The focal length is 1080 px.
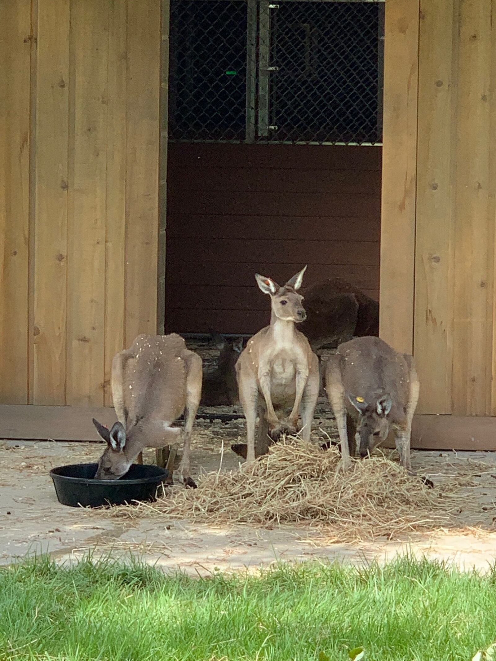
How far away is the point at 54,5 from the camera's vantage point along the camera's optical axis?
7449 millimetres

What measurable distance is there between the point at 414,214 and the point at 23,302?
2777 mm

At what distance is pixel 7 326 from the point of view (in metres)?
7.55

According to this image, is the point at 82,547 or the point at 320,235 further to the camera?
the point at 320,235

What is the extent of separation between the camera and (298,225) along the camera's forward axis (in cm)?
1373

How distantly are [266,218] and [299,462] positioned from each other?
832 centimetres

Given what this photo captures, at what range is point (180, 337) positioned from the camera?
6781 mm

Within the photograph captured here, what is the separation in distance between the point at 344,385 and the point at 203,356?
5.68 m

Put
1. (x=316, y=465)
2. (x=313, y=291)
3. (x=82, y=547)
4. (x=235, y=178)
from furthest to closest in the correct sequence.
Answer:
1. (x=235, y=178)
2. (x=313, y=291)
3. (x=316, y=465)
4. (x=82, y=547)

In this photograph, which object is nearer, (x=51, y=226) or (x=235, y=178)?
(x=51, y=226)

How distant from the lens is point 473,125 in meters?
7.26

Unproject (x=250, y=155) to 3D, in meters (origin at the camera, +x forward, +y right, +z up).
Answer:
(13.55, 0.03, 2.20)

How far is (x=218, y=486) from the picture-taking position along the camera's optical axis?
5641 millimetres

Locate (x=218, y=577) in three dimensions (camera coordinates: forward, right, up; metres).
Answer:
(3.89, -0.11, -0.89)

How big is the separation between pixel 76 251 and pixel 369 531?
3380mm

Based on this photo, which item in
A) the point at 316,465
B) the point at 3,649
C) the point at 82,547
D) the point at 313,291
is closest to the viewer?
the point at 3,649

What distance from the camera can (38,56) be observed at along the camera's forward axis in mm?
7465

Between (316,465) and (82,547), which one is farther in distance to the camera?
(316,465)

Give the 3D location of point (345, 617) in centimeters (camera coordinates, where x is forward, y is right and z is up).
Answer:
(333, 30, -89)

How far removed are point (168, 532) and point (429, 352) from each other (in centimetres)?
292

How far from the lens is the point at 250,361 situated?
6.69 meters

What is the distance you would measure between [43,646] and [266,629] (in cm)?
66

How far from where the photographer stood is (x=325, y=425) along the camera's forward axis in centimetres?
841
